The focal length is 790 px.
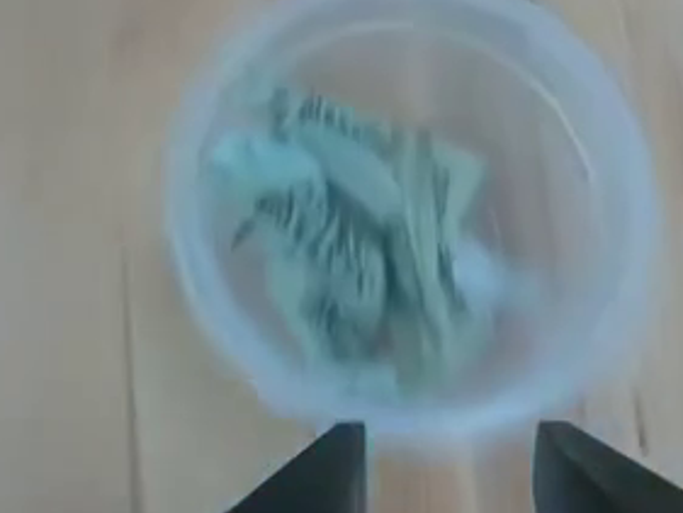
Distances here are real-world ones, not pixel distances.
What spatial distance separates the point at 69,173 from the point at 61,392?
59 mm

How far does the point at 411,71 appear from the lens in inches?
9.32

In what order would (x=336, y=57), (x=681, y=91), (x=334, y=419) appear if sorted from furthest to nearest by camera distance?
1. (x=681, y=91)
2. (x=336, y=57)
3. (x=334, y=419)

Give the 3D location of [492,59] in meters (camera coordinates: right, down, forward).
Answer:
(0.037, -0.048, 0.195)

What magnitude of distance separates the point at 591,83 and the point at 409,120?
64mm

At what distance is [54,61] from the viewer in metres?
0.23

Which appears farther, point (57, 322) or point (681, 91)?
point (681, 91)

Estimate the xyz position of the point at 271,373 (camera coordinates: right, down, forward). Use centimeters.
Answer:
(-1.4, 2.4, 16.0)

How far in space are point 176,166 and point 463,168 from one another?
0.277ft

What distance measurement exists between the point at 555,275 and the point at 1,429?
0.15 m

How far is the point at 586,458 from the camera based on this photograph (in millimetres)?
89

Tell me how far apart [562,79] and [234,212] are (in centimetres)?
8.2

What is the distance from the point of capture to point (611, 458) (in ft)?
0.29

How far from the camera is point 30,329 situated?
0.21 m

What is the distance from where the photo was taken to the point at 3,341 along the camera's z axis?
208mm

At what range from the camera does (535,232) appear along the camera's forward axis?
0.730 ft

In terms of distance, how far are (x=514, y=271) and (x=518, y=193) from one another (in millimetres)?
25

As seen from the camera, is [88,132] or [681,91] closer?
[88,132]

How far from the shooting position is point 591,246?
18.5cm

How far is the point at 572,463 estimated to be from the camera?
0.09 meters

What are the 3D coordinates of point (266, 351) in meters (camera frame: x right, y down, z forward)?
(-0.015, 0.020, 0.162)

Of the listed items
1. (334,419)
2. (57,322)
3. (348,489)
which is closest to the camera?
(348,489)
